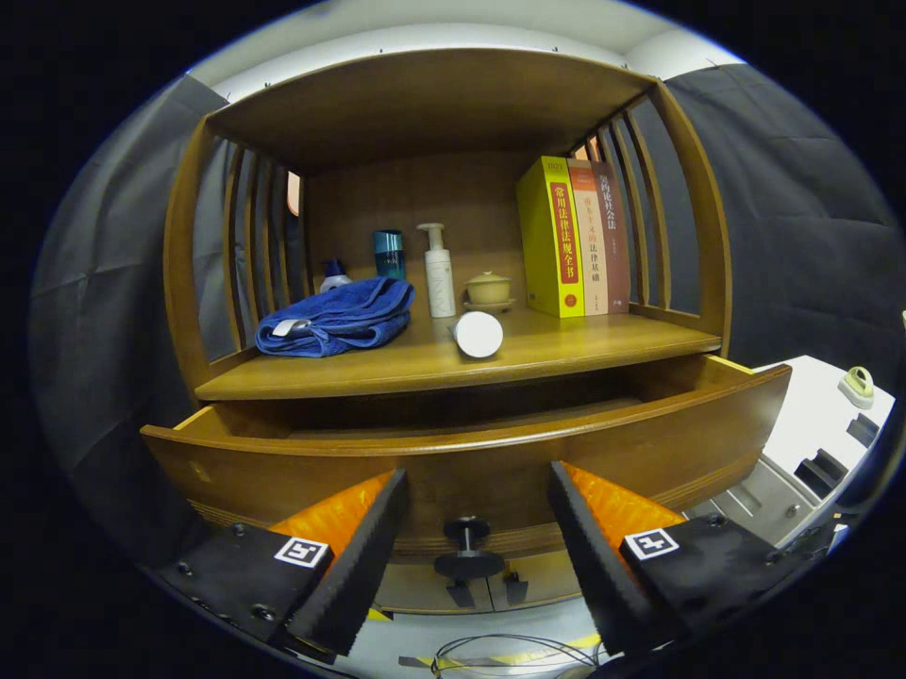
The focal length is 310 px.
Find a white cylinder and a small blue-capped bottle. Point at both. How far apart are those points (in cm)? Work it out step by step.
White cylinder: at (477, 328), depth ~ 24.3 cm
Small blue-capped bottle: at (388, 239), depth ~ 47.1 cm
Difference in the image plane ~ 24.3 cm
Depth difference = 47.1 - 24.3 = 22.8 cm
Total distance = sqrt(difference in the image plane**2 + depth difference**2) = sqrt(24.3**2 + 22.8**2) = 33.3 cm
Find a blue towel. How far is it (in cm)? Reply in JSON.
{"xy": [355, 314], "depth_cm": 32.0}
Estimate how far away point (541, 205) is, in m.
0.398
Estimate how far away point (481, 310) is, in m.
0.501
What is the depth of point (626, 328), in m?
0.319
